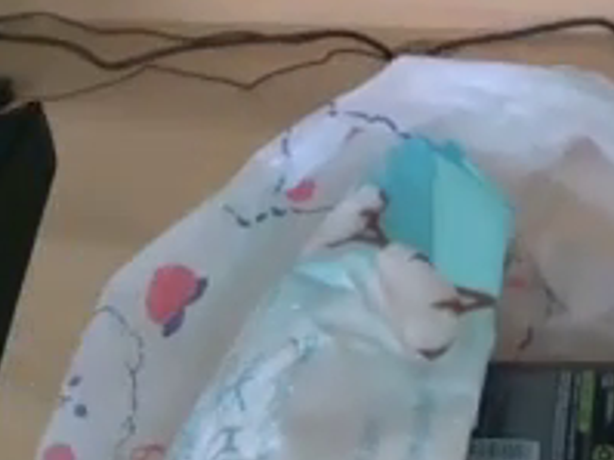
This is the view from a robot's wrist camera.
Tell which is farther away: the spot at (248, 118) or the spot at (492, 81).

The spot at (248, 118).

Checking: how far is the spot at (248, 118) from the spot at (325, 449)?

16.0 inches.

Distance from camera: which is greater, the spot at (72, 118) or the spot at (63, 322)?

The spot at (72, 118).

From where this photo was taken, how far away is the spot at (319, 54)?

28.2 inches.

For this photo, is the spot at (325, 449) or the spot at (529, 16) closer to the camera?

The spot at (325, 449).

